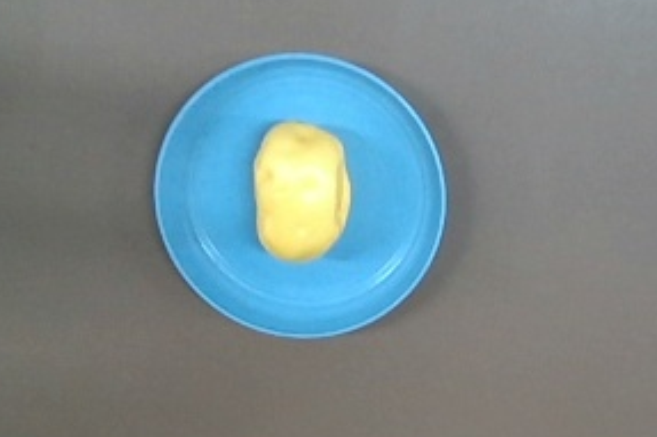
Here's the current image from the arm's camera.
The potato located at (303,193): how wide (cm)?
about 6.3 cm
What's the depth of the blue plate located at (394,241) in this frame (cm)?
about 62.8 cm
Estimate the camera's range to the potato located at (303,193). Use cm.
about 57.2 cm
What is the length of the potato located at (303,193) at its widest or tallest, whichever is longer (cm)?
about 9.1 cm
